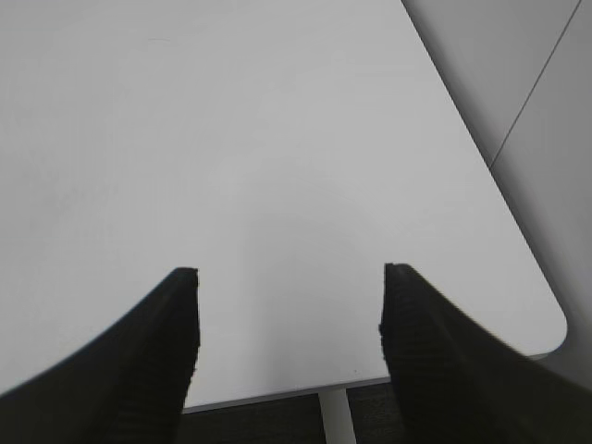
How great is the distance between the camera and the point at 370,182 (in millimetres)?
454

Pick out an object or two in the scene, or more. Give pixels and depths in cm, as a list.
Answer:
- white leg (334, 417): 117.2 cm

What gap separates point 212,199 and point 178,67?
20.3cm

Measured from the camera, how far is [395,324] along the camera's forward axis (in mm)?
108

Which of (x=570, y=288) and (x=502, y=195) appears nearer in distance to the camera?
(x=570, y=288)

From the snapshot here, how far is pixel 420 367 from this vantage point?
92mm

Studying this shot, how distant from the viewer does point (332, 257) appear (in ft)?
1.321

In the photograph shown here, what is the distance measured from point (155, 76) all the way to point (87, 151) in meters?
0.129

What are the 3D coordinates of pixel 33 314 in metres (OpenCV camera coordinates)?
(-0.211, 0.088, 0.365)

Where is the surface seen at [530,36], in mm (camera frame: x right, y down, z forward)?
(211, -153, 415)

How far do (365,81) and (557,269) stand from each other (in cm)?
28.7

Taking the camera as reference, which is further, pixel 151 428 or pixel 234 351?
pixel 234 351

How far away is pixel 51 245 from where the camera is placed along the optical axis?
0.402 meters

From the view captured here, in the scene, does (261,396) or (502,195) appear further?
(502,195)

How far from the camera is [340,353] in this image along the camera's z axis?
355mm

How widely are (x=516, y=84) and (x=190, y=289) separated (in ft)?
1.428

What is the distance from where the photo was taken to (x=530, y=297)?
0.388 metres

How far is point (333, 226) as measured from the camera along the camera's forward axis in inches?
16.62
